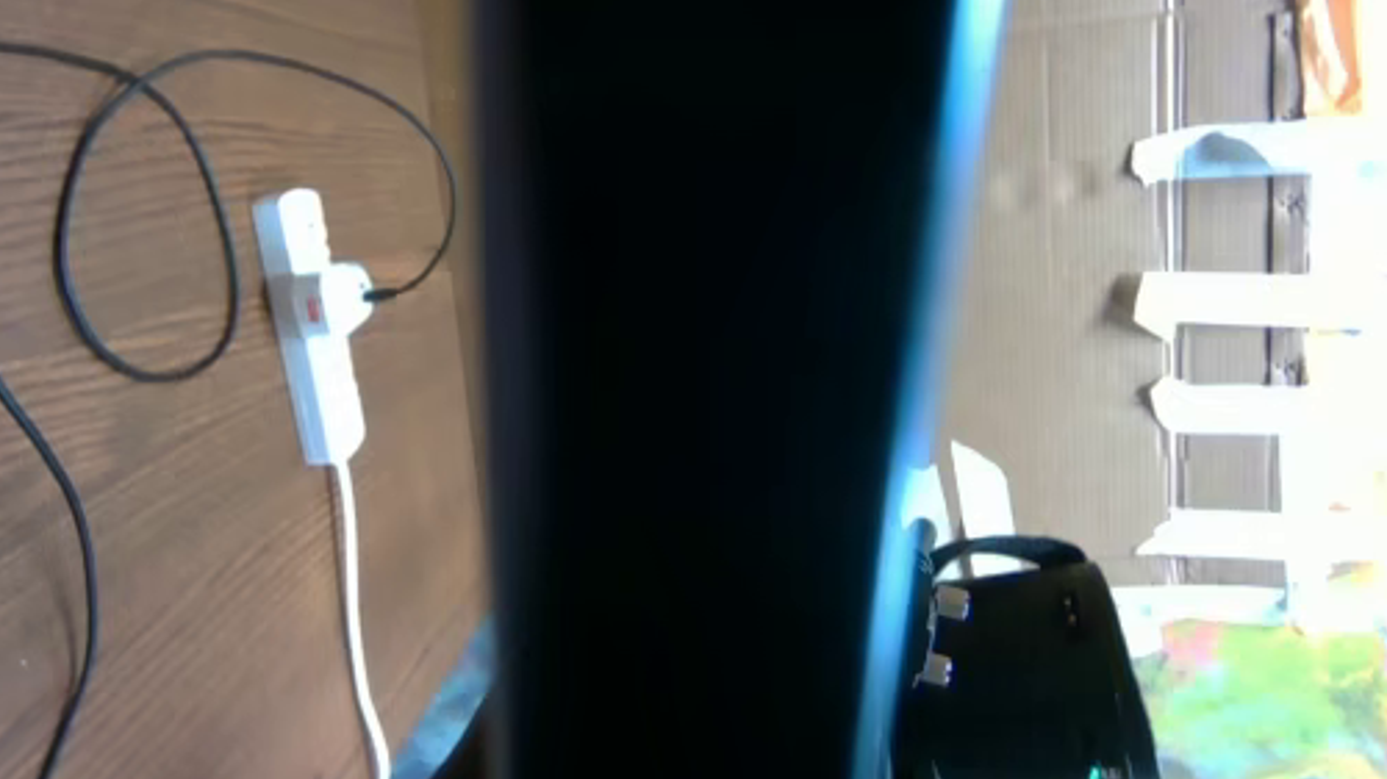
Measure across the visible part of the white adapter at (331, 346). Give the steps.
Actual size ≈ 20.3 cm
Edge pixels: (300, 191), (352, 452)
Size in the image = √((352 - 300)² + (452 - 191)²) = 266 px
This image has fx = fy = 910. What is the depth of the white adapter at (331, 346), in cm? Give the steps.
Depth = focal length × actual size / size in the image = 910 × 20.3 / 266 = 69.4 cm
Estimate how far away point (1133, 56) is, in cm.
84.3
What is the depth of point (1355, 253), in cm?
83.3
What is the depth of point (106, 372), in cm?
49.0
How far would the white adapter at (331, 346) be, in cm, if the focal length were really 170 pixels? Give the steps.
Depth = focal length × actual size / size in the image = 170 × 20.3 / 266 = 13.0 cm
